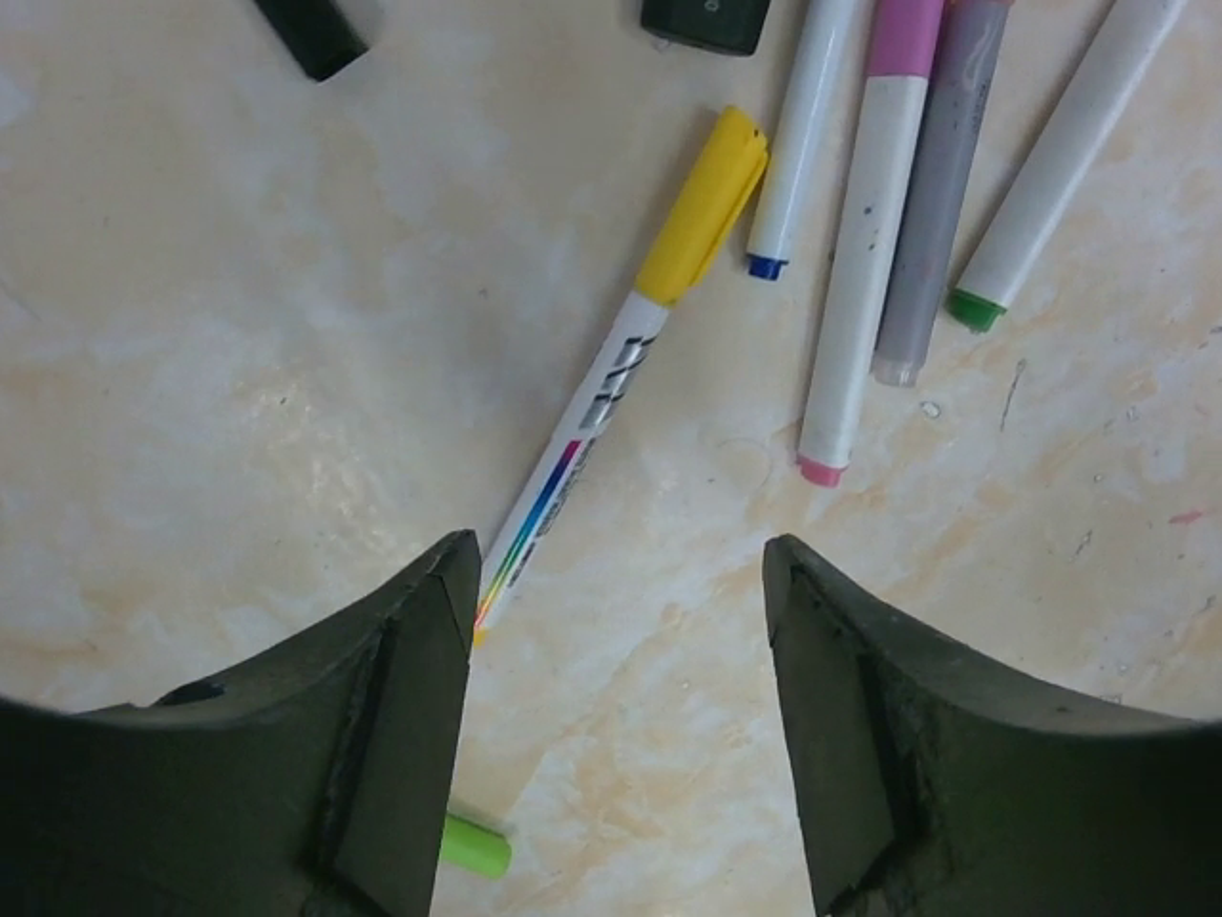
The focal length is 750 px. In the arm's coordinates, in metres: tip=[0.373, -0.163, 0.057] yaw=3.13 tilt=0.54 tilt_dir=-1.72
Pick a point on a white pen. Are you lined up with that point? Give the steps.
White pen: at (774, 218)
Spot straight below the gripper: (613, 481)
Gap right in the image ≈ 0.034 m
Gap up in the image ≈ 0.063 m
Image right, in the arm's axes = (cos(yaw), sin(yaw)) = (cos(3.13), sin(3.13)) = (-1.000, 0.012)
Image up, in the arm's axes = (-sin(yaw), cos(yaw)) = (-0.012, -1.000)
Move = gap right × image right + gap up × image up = 0.034 × (-1.000, 0.012) + 0.063 × (-0.012, -1.000) = (-0.035, -0.063) m
Target = tip + move = (0.373, -0.163) + (-0.035, -0.063) = (0.338, -0.226) m
Length of the move = √((-0.035)² + (-0.063)²) = 0.072 m
Lined up (within 0.02 m)? 0.072 ≥ 0.02, so no
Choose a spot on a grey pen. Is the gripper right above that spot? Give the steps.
Grey pen: at (974, 27)
Spot straight below the gripper: (613, 481)
Gap right in the image ≈ 0.074 m
Gap up in the image ≈ 0.100 m
Image right, in the arm's axes = (cos(yaw), sin(yaw)) = (cos(3.13), sin(3.13)) = (-1.000, 0.012)
Image up, in the arm's axes = (-sin(yaw), cos(yaw)) = (-0.012, -1.000)
Move = gap right × image right + gap up × image up = 0.074 × (-1.000, 0.012) + 0.100 × (-0.012, -1.000) = (-0.075, -0.099) m
Target = tip + move = (0.373, -0.163) + (-0.075, -0.099) = (0.298, -0.262) m
Length of the move = √((-0.075)² + (-0.099)²) = 0.124 m
Lined up (within 0.02 m)? 0.124 ≥ 0.02, so no
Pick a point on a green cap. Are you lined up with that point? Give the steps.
Green cap: at (974, 310)
Spot straight below the gripper: (613, 481)
Gap right in the image ≈ 0.085 m
Gap up in the image ≈ 0.042 m
Image right, in the arm's axes = (cos(yaw), sin(yaw)) = (cos(3.13), sin(3.13)) = (-1.000, 0.012)
Image up, in the arm's axes = (-sin(yaw), cos(yaw)) = (-0.012, -1.000)
Move = gap right × image right + gap up × image up = 0.085 × (-1.000, 0.012) + 0.042 × (-0.012, -1.000) = (-0.086, -0.041) m
Target = tip + move = (0.373, -0.163) + (-0.086, -0.041) = (0.287, -0.204) m
Length of the move = √((-0.086)² + (-0.041)²) = 0.095 m
Lined up (within 0.02 m)? 0.095 ≥ 0.02, so no
